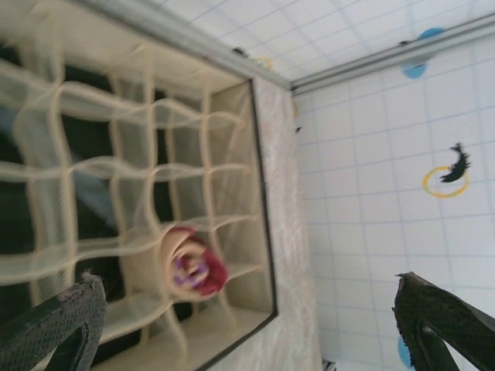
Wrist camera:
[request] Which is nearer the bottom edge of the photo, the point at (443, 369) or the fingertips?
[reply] The point at (443, 369) is nearer the bottom of the photo than the fingertips.
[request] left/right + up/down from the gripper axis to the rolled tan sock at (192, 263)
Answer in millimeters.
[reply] Move the gripper 54 millimeters left and 128 millimeters down.
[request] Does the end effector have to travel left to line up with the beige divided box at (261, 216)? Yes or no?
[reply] no
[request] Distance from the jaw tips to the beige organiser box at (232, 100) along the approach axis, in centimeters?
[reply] 33.5 centimeters forward.
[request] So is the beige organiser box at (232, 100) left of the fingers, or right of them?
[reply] Left, that's it.
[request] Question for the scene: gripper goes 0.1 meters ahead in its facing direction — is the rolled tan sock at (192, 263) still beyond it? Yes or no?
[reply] yes
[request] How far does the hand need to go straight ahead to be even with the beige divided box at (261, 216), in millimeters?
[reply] It's 255 millimeters.
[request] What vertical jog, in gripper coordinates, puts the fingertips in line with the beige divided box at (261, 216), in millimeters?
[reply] Go 138 millimeters down.
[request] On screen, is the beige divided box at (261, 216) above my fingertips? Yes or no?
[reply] Yes.
